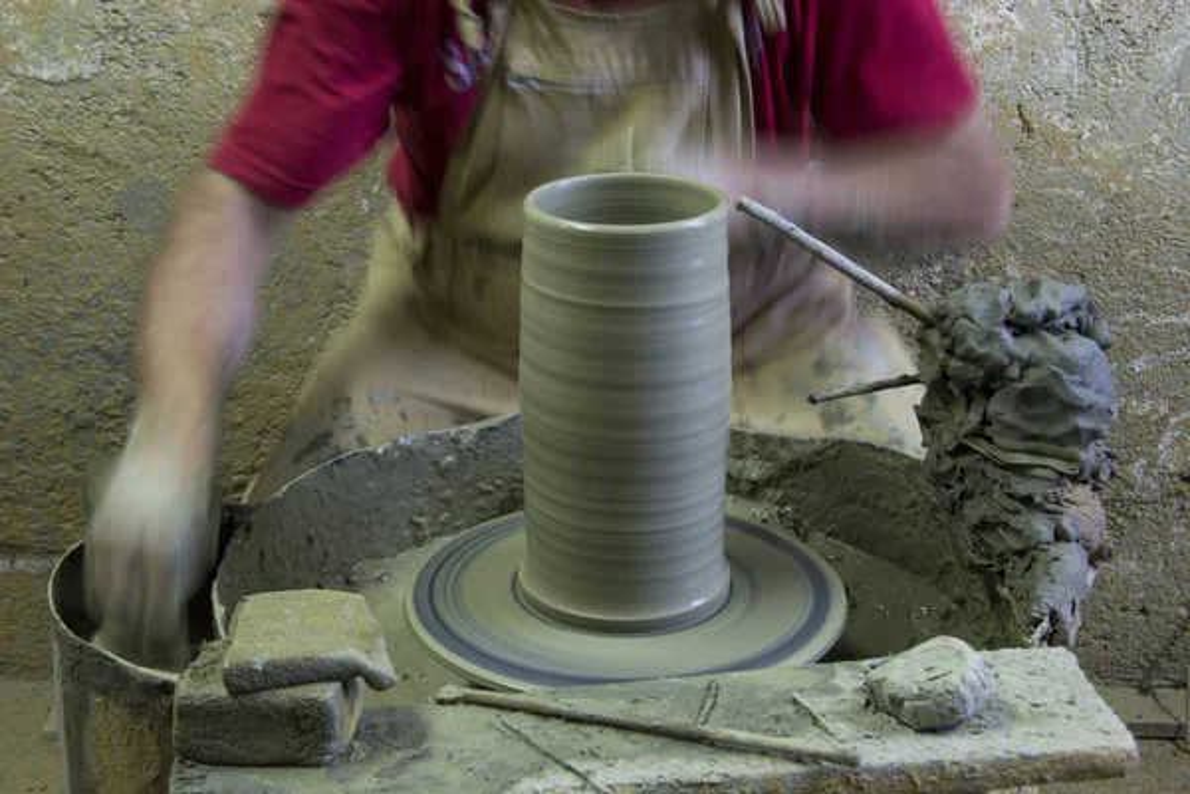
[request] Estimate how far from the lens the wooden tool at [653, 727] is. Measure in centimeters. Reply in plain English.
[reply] The camera sees the wooden tool at [653, 727] at a depth of 139.1 cm.
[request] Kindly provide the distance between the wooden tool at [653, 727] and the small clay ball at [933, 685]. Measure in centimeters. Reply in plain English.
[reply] The direct distance between the wooden tool at [653, 727] and the small clay ball at [933, 685] works out to 17.9 cm.
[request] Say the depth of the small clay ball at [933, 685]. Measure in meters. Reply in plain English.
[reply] Along the camera's viewing axis, the small clay ball at [933, 685] is 1.366 m out.
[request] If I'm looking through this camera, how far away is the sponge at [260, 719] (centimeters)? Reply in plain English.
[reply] From the lens, the sponge at [260, 719] is about 136.5 cm away.
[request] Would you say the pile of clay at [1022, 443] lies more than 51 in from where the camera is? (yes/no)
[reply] Yes.
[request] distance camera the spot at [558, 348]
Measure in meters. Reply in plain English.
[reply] The spot at [558, 348] appears at a camera distance of 1.613 m.
